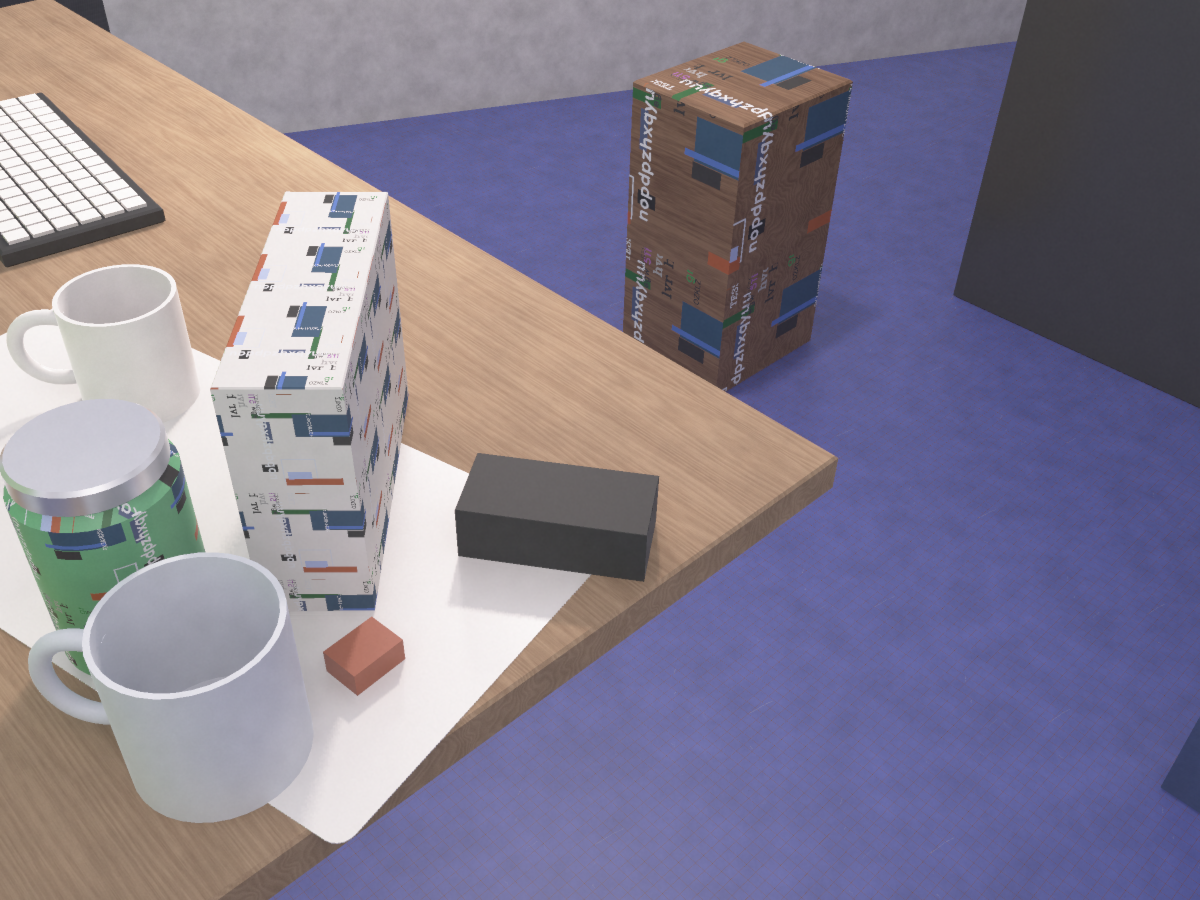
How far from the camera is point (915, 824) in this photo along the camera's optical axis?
5.125ft

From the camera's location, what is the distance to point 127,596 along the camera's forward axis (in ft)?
1.745

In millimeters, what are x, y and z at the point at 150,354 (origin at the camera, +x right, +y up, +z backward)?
(-284, 60, -731)

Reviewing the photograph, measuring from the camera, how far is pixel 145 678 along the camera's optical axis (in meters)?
0.562

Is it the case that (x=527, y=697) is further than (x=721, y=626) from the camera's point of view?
No

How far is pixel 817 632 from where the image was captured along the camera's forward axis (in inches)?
71.87

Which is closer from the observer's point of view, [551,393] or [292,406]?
[292,406]

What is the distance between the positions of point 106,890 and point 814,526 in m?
1.620

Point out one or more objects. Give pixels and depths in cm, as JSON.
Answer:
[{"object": "jar", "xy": [95, 502], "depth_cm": 52.1}]

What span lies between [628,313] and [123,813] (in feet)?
6.280

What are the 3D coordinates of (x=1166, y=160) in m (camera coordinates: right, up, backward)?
(1.048, 0.536, -2.143)

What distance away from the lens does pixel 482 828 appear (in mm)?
1543

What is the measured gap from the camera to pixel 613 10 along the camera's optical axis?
3.331 metres

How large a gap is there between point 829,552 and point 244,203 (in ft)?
4.104

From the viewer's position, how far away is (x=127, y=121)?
1.128m

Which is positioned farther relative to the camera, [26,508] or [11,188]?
[11,188]

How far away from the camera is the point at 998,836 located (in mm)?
1551

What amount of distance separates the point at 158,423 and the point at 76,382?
252 mm
